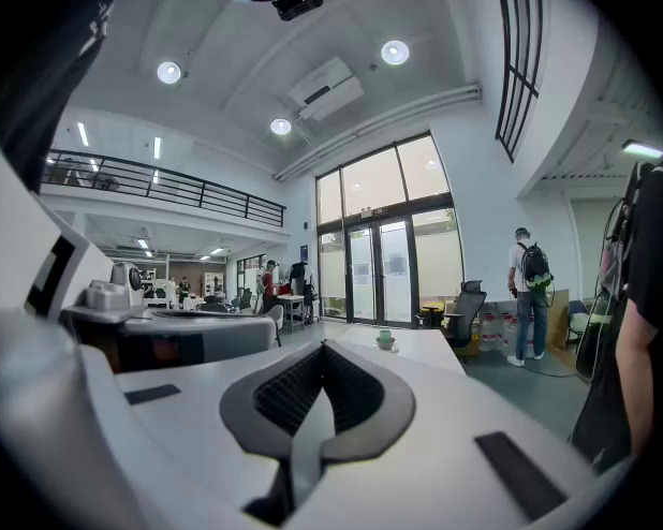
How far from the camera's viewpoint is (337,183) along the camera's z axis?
4.481 metres

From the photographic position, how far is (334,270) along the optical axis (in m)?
4.425

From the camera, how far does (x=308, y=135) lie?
384.9 centimetres

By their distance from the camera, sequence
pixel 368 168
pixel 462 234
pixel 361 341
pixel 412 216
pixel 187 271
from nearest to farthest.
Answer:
pixel 361 341 < pixel 462 234 < pixel 412 216 < pixel 368 168 < pixel 187 271

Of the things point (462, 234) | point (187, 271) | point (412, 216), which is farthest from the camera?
point (187, 271)

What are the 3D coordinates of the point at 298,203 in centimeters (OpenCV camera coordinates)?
(-103.7, -197.1, 490.7)

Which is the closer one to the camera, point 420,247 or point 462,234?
point 462,234

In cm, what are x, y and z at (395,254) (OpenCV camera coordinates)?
(142.1, -22.5, 347.6)

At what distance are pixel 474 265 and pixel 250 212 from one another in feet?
17.565

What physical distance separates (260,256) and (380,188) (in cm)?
489.9

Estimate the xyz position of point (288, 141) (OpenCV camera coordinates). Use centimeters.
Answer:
(-131.1, -381.4, 414.7)

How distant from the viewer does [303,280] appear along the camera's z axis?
164.52 inches

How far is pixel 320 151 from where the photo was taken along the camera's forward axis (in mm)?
3981

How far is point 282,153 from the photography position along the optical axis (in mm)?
4684

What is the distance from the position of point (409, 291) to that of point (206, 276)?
26.056 ft

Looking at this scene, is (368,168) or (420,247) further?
(368,168)

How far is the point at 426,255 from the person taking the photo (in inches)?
121.94

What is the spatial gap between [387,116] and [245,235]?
4.646 m

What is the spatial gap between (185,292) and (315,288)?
17.338 ft

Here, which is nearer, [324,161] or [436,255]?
[436,255]

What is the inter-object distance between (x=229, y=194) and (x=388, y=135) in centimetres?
433.0

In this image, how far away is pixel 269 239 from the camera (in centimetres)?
458.9

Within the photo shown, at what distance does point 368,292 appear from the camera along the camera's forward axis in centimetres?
380.4
